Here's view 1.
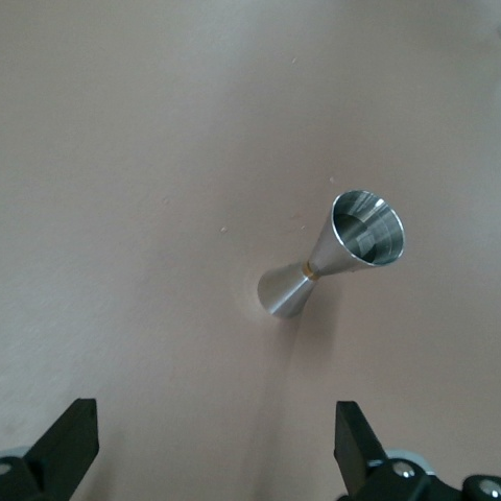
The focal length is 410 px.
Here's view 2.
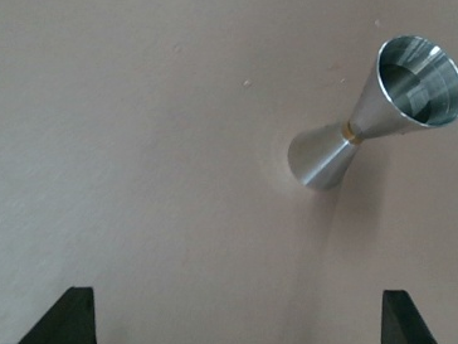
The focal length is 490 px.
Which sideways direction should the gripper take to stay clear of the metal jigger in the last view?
left
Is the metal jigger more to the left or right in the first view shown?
right
